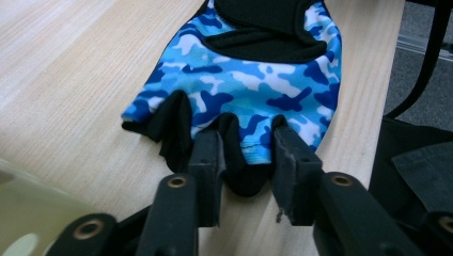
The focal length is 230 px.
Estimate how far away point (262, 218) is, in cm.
10.2
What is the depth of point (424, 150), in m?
0.213
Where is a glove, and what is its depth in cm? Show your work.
Pixel: (247, 70)
Opposite edges: (173, 38), (322, 135)
Span in pixels = √((322 − 173)² + (135 − 38)²) = 178 px
True span ≈ 8.5 cm
Distance from the camera = focal length × true span ÷ span in pixels = 230 × 8.5 ÷ 178 = 11.0 cm
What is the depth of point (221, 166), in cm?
7.9
